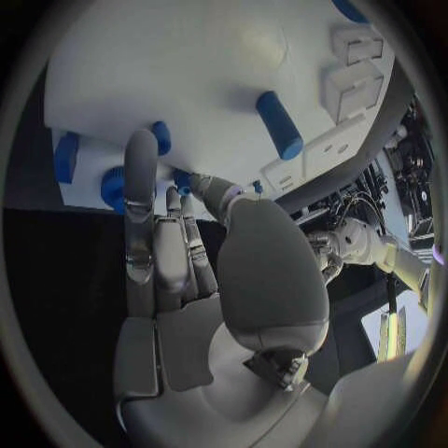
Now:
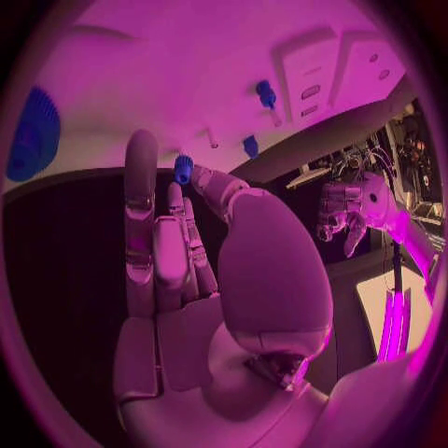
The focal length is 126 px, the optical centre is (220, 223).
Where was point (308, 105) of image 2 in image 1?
[286, 184]
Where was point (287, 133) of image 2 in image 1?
[276, 196]
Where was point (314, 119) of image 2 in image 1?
[293, 186]
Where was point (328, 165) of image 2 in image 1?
[326, 205]
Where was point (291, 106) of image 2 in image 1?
[273, 188]
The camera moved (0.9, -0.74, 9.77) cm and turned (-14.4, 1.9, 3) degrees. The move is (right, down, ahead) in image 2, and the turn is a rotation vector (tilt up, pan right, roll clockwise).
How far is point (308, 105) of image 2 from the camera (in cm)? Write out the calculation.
In image 1: (286, 184)
Lens distortion: too large to triangulate
Depth ≈ 10.1 cm
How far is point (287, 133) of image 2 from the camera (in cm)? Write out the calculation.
In image 1: (276, 196)
Lens distortion: too large to triangulate
Depth ≈ 17.6 cm
